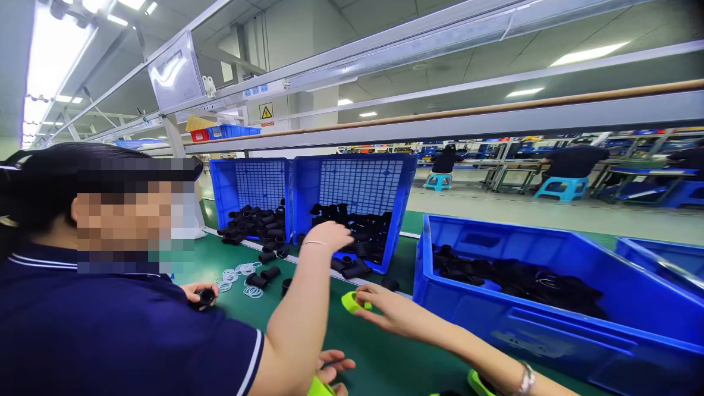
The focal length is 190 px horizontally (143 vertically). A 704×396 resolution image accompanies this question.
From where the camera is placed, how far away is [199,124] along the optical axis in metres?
0.629

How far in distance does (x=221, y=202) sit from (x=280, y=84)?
2.141ft

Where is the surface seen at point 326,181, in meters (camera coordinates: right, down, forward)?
(-0.104, -0.090, 0.804)

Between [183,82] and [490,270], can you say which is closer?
[183,82]

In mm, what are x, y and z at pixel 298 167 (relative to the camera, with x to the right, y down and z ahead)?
(-187, -151, 671)

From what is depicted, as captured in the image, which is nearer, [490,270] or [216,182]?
[216,182]

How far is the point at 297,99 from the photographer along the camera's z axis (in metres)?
1.924

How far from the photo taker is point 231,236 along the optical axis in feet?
2.216

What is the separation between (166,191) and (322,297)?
1.218ft

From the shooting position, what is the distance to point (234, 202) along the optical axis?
0.820 m

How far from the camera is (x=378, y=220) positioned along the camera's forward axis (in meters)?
0.775

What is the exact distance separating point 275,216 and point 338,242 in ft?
1.667

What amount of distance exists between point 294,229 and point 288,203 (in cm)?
14.4

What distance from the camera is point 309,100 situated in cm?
191.9

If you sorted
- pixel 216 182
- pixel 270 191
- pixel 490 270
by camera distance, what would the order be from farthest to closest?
pixel 270 191, pixel 490 270, pixel 216 182

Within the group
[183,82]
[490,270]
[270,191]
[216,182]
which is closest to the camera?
[183,82]

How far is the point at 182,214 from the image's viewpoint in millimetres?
615

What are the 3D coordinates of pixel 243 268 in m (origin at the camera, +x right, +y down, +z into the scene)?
(-0.347, 0.315, 0.541)

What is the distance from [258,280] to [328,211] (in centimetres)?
43.1

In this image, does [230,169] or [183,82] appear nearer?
[183,82]

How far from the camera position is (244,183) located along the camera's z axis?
830mm

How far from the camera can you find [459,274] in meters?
0.711

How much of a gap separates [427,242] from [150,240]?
2.214ft
